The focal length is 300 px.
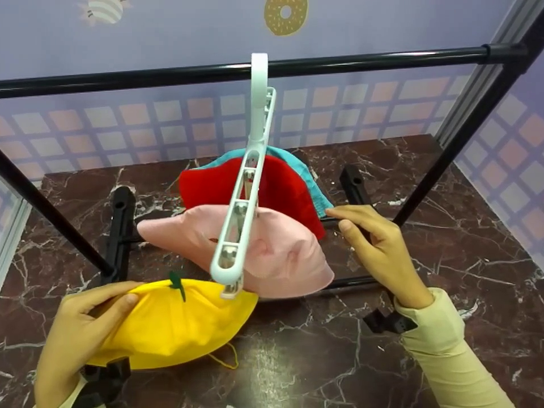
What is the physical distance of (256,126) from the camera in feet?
1.088

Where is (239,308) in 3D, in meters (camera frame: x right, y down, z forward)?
(-0.050, 0.162, 0.456)

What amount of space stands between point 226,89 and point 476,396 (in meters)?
0.692

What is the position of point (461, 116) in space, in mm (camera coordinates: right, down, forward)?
(511, -236, 856)

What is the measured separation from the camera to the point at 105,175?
75.8 cm

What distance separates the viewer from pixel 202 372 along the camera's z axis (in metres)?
0.492

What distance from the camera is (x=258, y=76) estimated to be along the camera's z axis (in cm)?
28.3

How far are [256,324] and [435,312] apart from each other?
30.4 cm

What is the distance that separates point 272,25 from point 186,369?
670mm

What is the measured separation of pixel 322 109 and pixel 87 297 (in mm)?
681

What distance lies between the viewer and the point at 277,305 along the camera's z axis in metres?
0.577

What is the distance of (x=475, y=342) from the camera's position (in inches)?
22.16

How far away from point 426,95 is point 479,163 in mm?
233

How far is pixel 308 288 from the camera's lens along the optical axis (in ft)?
1.624

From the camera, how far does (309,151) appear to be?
0.862m

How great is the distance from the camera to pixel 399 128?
899mm

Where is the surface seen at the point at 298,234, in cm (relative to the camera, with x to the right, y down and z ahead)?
(3.4, 3.9, 38.2)
